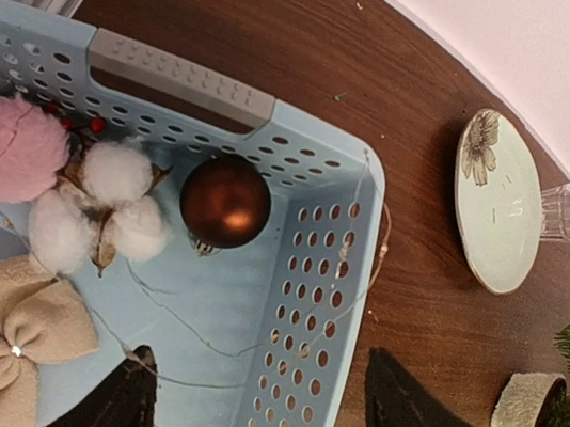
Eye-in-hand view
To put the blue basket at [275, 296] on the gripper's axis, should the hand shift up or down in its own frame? down
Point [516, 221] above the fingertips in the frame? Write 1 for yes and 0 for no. 1
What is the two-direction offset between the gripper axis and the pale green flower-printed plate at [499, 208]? right: 25.9 cm / down: 7.7 cm
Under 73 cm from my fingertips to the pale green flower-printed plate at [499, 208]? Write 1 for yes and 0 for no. 1
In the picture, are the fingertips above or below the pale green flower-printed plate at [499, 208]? below
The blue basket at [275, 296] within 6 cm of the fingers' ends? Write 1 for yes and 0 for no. 0
